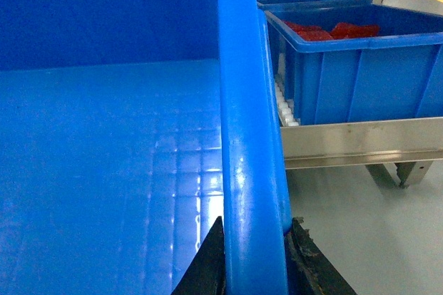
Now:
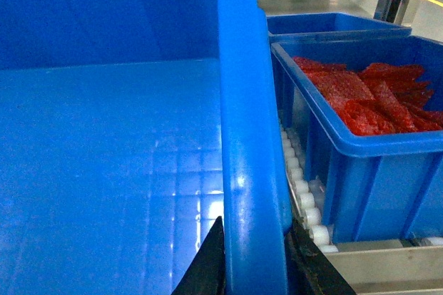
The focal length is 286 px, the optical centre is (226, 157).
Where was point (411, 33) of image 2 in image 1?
[372, 2]
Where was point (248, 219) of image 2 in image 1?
moved
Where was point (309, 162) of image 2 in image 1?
[287, 83]
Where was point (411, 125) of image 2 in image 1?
hidden
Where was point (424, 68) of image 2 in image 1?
[380, 28]
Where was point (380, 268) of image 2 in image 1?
[332, 141]
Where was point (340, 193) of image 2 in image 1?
[303, 88]
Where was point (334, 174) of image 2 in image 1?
[299, 76]
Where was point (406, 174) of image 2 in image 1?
[341, 69]
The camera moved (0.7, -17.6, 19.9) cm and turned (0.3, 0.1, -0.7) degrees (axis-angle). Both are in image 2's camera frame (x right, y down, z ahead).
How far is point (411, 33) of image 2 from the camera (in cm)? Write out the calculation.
In image 1: (372, 2)
Lens distortion: small
Without the rotation = (372, 2) rotated by (-0.3, -0.1, 0.7) degrees = (373, 6)
Disparity in x = 373 − 411 = -38 px
Pixels from centre = 373 − 226 = 147 px
Depth = (focal length × move right − pixels from centre × move ahead) / disparity = (286 × 0.7 − 147 × 19.9) / (-38) = (200.2 − 2925.3) / (-38) = -2725.1 / (-38) = 71.7 cm
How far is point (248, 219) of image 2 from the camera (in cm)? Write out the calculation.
In image 1: it moved, so can't triangulate
Depth by eye ≈ 7.8 cm
